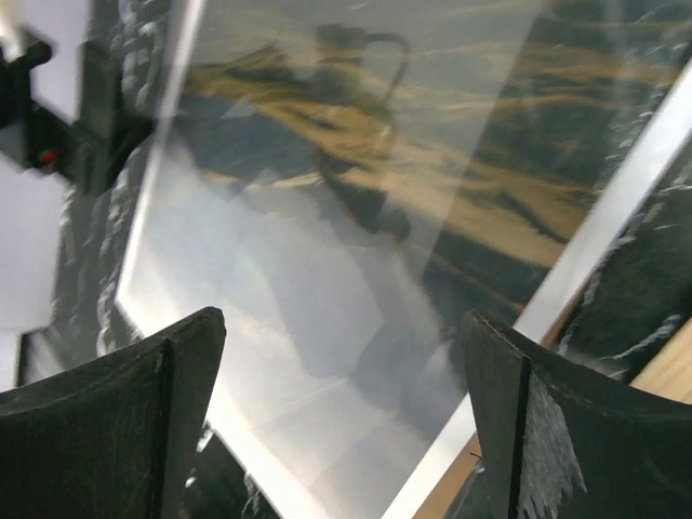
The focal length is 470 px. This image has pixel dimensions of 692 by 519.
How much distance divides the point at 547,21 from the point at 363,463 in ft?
0.76

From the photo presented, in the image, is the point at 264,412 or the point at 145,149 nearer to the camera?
the point at 264,412

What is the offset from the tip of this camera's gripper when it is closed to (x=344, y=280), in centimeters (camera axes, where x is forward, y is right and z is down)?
(10.7, 0.1, -0.8)

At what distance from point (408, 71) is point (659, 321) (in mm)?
151

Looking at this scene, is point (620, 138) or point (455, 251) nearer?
point (620, 138)

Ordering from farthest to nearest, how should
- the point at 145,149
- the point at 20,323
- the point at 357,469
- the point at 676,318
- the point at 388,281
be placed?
the point at 20,323 → the point at 145,149 → the point at 357,469 → the point at 388,281 → the point at 676,318

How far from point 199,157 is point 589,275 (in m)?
0.26

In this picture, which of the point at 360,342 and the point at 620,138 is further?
the point at 360,342

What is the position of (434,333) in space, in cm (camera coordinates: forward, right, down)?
(22.4, 4.3, 3.6)

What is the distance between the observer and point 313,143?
262mm

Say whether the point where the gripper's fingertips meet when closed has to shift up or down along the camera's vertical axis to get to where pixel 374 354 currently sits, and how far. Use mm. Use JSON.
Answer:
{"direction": "down", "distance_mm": 31}

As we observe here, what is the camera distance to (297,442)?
290 millimetres

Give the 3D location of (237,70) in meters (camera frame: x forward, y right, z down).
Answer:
(0.295, -0.068, -0.118)

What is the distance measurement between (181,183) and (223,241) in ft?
0.20

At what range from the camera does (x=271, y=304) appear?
0.963 ft

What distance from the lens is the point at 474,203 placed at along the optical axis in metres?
0.21

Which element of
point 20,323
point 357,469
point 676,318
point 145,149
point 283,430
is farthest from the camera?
point 20,323

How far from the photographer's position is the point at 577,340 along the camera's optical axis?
0.609 ft

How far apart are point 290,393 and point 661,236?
21.4 centimetres

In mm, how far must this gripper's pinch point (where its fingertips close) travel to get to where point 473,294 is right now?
86

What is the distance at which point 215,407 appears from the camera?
0.34 m

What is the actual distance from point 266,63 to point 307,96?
4.0 centimetres

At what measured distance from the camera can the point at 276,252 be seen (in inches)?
11.30

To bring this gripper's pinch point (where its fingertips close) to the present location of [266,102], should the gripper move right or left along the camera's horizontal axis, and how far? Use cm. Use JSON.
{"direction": "left", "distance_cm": 4.5}

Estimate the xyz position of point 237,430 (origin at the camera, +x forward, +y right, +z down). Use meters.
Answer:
(0.325, -0.075, 0.119)

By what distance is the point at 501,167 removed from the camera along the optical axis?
7.78 inches

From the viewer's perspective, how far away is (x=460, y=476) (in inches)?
8.73
